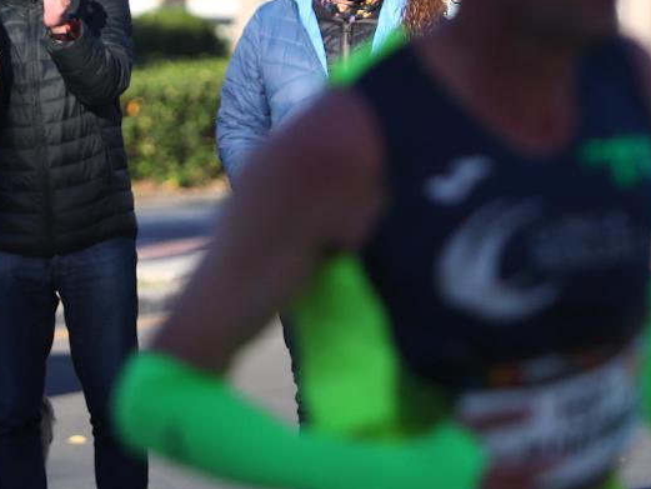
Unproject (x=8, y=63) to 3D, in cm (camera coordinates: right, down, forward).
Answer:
(-82, -47, 1193)

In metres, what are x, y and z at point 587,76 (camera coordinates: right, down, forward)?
(0.29, -0.19, 5.14)

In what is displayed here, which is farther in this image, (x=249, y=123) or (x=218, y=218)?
(x=249, y=123)

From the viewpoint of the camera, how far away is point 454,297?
4.69m

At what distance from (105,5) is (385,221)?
25.4 feet

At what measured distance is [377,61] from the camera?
189 inches

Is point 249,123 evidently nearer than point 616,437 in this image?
No

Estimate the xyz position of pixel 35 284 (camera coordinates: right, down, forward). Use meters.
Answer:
(-0.76, 0.10, 12.05)

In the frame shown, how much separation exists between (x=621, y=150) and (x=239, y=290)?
24.4 inches

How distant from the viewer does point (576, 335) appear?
16.1 ft

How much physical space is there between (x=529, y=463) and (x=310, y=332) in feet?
0.90

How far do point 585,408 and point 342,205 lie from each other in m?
0.52

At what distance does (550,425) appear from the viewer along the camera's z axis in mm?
4838

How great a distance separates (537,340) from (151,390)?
1.65 feet

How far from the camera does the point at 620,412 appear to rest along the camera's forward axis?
5131 millimetres

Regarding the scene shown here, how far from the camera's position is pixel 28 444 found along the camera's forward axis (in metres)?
12.2

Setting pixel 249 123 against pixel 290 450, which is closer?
pixel 290 450

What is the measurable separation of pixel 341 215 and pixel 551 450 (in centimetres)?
44

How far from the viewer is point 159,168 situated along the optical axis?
38.8 metres

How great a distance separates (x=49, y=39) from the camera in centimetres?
1170

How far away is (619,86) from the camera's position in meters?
5.24
